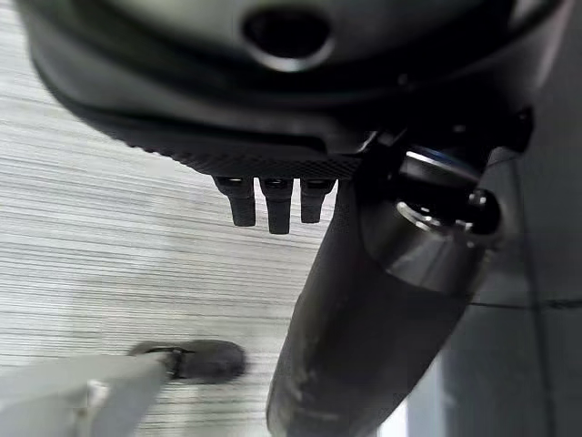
### From where the camera sits, does the spot at (75, 302) lie nearer than the spot at (291, 366)?
nope

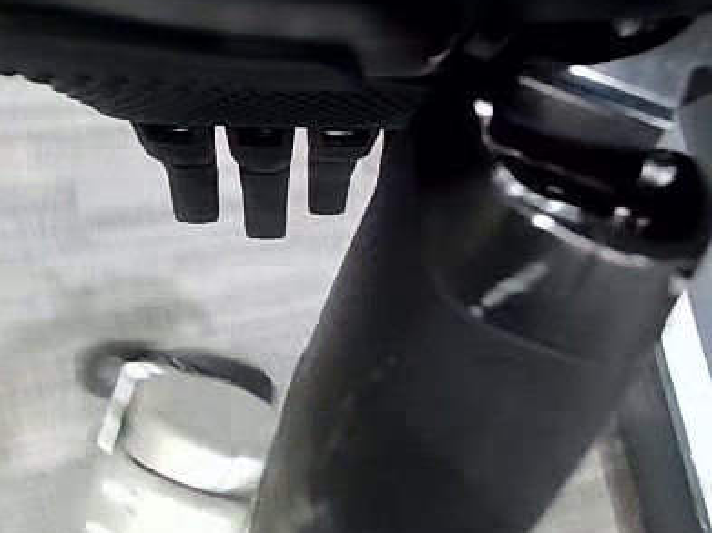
### From where the camera sits, does the spot at (326, 486) lie nearer than the spot at (698, 337)?
yep

